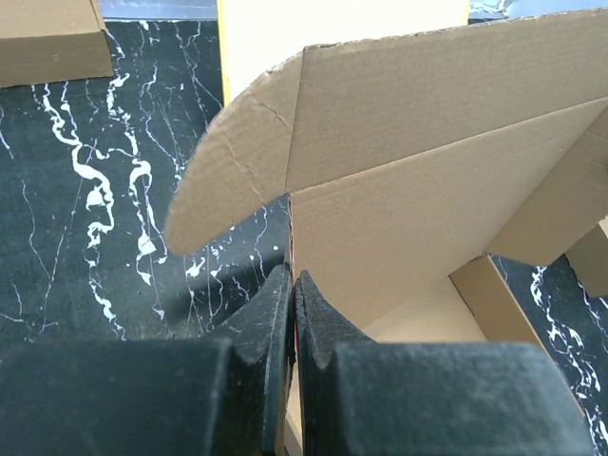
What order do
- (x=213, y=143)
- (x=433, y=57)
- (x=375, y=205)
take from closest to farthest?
(x=213, y=143), (x=433, y=57), (x=375, y=205)

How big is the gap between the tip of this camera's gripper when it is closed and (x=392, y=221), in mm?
80

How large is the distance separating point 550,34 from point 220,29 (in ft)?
0.86

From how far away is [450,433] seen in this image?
1.13 inches

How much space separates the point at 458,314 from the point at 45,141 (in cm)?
46.1

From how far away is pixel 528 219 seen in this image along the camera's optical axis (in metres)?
0.32

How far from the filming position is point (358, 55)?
10.7cm

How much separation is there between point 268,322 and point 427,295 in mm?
370

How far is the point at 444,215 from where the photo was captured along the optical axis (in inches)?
9.35

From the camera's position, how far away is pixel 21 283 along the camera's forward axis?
0.963 ft

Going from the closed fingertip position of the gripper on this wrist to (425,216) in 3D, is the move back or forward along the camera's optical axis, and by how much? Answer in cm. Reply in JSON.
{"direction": "forward", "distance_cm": 7.3}

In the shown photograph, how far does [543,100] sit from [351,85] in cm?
13.6

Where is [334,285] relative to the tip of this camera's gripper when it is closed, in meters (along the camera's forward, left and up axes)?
(0.075, -0.024, -0.014)

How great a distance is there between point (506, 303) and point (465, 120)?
0.30 m

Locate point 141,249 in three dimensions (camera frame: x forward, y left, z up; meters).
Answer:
(0.332, 0.140, -0.017)

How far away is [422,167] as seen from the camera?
0.575 feet

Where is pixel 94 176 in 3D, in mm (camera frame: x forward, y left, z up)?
(339, 186, 50)

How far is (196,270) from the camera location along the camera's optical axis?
0.34 metres

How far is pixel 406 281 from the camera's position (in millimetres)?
301

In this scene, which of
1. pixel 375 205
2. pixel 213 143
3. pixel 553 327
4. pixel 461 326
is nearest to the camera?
pixel 213 143

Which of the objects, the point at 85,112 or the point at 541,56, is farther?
the point at 85,112

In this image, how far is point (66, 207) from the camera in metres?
0.32

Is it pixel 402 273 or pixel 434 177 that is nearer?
pixel 434 177

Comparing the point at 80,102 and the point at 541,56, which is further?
the point at 80,102

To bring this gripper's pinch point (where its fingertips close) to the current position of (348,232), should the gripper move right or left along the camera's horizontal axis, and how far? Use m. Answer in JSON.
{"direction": "right", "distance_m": 0.027}

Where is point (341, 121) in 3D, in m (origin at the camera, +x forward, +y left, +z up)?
(0.124, -0.015, 0.036)

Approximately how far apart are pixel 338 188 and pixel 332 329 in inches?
3.04
